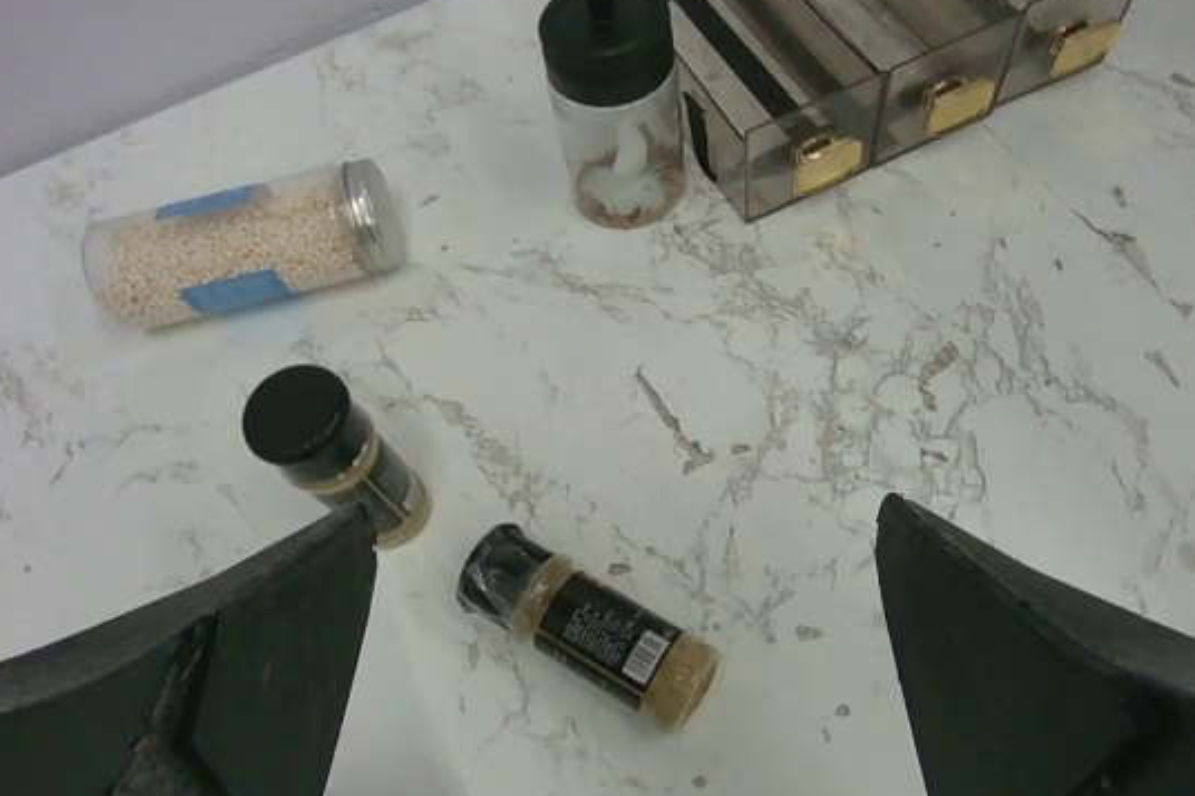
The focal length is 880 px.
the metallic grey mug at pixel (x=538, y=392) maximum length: not in this picture
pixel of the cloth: no cloth in this image
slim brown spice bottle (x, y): (x=587, y=629)
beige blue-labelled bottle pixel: (x=241, y=246)
